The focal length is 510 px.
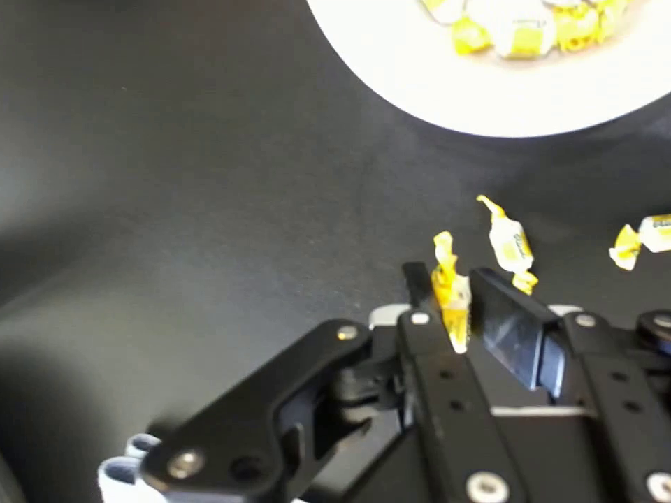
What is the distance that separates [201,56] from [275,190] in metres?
0.088

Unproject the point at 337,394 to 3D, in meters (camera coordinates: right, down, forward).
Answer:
(0.000, 0.033, 0.118)

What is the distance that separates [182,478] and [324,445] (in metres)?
0.041

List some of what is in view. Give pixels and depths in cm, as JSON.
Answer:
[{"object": "table", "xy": [193, 209], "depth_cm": 33.4}, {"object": "white bowl", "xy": [515, 112], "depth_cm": 18.1}, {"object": "loose candy", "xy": [512, 244], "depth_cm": 24.2}, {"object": "wrapped candy", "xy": [450, 297], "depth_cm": 16.2}]

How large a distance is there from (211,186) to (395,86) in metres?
0.171

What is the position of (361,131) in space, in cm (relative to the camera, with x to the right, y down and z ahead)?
(1.4, -6.4, 27.4)

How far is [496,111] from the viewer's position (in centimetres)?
18.6

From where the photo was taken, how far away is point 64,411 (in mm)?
447

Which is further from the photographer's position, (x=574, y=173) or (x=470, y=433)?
(x=574, y=173)

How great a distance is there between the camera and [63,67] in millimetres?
348

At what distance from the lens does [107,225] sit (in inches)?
14.53

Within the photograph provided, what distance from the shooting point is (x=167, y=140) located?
32.8 cm

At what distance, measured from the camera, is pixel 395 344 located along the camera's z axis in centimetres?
12.5

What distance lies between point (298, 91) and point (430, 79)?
9.6 cm

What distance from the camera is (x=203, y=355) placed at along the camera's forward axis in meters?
0.364

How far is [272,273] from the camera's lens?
0.321 m

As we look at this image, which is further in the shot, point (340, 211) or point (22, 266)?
point (22, 266)

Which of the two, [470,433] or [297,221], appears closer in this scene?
[470,433]
